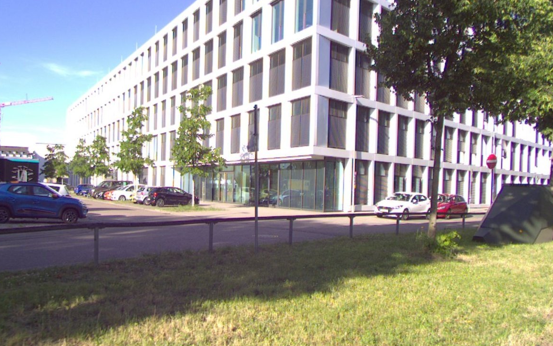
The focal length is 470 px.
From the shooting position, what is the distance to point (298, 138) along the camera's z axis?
2984 cm

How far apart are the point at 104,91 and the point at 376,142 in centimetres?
5346

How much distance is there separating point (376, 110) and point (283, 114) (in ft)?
22.1

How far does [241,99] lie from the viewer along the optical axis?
35.9m

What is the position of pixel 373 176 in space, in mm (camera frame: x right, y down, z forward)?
(6318, 254, 33086)

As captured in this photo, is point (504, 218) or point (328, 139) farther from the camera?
point (328, 139)

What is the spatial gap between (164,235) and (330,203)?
720 inches

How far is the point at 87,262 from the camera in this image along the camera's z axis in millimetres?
7253

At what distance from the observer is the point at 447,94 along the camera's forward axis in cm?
1036

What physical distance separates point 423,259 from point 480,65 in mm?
3843

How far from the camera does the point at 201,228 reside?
49.8 feet

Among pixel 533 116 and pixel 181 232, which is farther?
pixel 533 116

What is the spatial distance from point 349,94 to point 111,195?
914 inches

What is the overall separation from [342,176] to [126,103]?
131ft

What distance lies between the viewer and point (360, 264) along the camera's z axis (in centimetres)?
835

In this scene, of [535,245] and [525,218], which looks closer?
[535,245]

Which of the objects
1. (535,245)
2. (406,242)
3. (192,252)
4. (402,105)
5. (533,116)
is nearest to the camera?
(192,252)

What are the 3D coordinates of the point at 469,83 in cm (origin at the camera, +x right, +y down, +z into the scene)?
(393, -177, 1063)

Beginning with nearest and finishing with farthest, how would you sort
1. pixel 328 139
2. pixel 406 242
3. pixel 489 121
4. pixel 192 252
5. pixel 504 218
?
pixel 192 252 → pixel 406 242 → pixel 504 218 → pixel 328 139 → pixel 489 121

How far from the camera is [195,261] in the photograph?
7.85 metres

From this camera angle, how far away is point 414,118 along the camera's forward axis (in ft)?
123

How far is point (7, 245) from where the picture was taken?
32.8ft

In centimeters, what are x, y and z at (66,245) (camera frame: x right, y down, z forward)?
(-478, 159, 1021)
